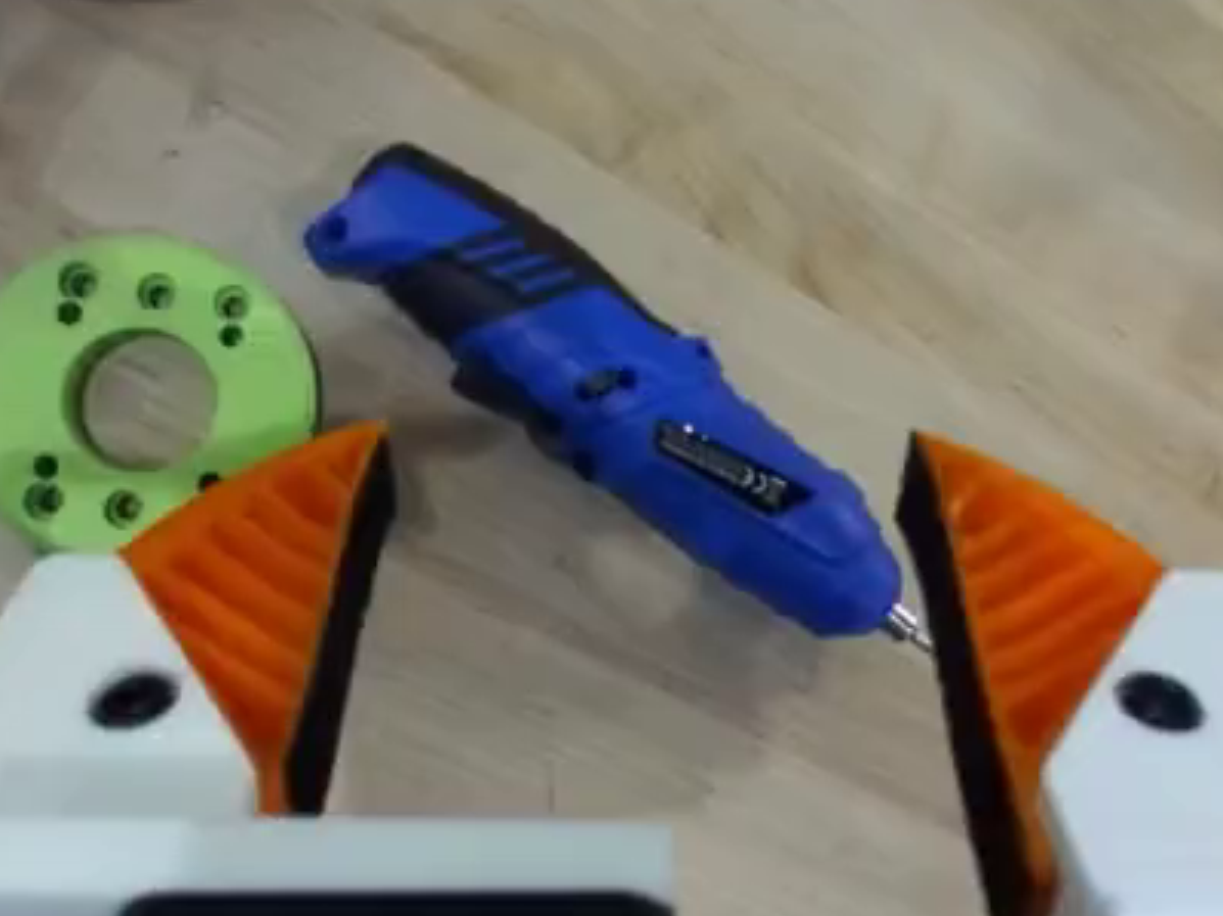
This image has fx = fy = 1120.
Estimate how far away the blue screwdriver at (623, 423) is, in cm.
32.0
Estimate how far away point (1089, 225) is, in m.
0.412
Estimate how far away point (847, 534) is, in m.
0.325
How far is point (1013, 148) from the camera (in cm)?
40.5
